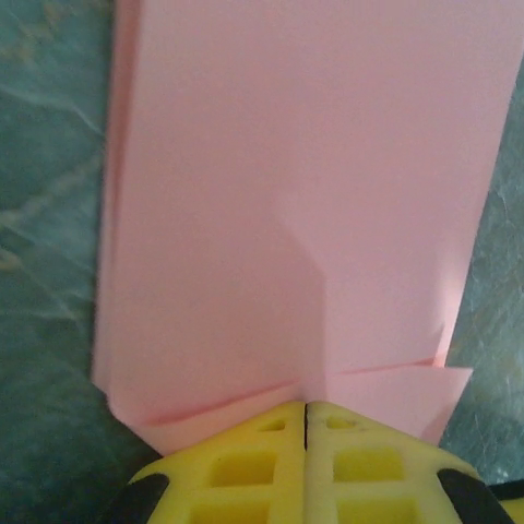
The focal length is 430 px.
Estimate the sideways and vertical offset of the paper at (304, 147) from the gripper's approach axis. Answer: Left by 0.002 metres, up by 0.056 metres.
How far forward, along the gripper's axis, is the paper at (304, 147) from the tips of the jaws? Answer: 0.016 metres.
